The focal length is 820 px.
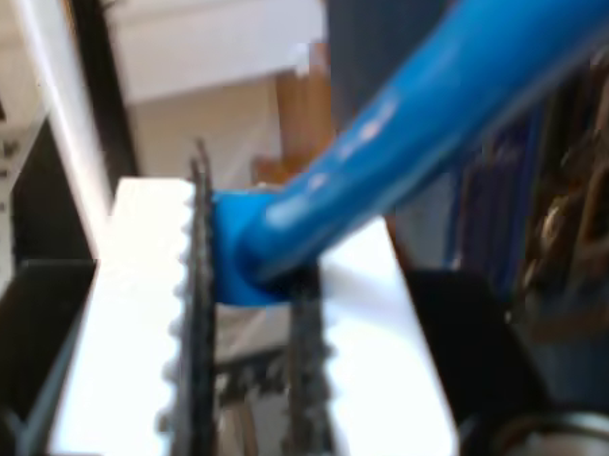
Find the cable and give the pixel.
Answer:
(457, 91)

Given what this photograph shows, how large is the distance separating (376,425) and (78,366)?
0.029 meters

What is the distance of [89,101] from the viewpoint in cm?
33.5

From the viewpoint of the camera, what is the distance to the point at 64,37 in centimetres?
32.1

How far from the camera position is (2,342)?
8.1 centimetres

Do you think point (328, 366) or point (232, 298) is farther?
point (232, 298)

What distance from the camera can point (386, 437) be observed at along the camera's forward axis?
7.1cm

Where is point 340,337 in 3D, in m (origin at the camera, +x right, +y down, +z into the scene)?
(0.004, 0.011, 0.084)

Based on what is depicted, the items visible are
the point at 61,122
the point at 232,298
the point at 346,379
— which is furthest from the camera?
the point at 61,122

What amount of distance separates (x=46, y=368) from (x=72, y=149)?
0.295 m

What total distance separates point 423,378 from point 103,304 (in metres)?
0.034

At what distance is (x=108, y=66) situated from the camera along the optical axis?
332mm

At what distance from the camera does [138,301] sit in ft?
0.287

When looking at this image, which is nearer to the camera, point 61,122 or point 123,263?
point 123,263

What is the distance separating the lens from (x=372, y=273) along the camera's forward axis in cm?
9.5

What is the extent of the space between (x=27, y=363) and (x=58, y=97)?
0.941 ft

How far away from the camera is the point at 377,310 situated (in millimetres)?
88

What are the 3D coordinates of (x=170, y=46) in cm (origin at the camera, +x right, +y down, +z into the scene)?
(-44.4, -60.4, 273.2)
